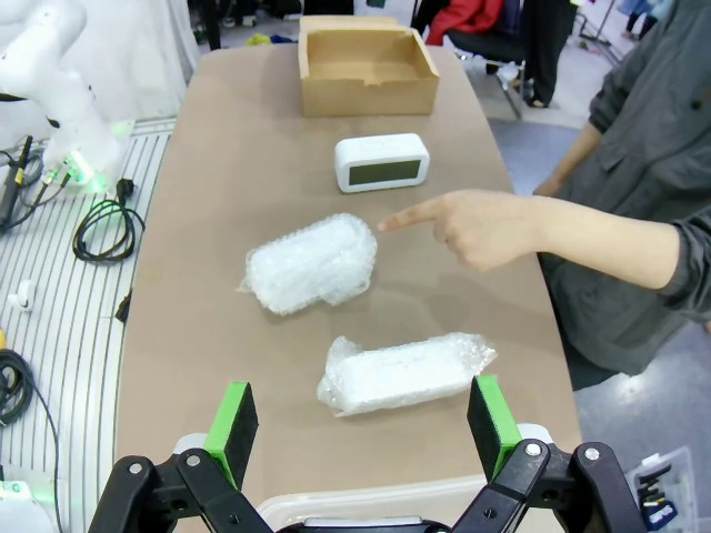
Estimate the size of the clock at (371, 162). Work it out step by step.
Actual size ≈ 13.8 cm
Edges: (336, 166), (429, 157)
Size in the image = sqrt((429 - 336)^2 + (166 - 157)^2) = 93 px
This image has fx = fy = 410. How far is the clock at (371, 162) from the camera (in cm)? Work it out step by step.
Distance from the camera = focal length * actual size / size in the image = 410 * 13.8 / 93 = 60.8 cm
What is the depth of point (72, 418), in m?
0.536
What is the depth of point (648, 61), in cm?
43.3
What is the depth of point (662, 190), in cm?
42.1
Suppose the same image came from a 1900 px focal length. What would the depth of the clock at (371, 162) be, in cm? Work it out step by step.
Distance from the camera = focal length * actual size / size in the image = 1900 * 13.8 / 93 = 281.9 cm
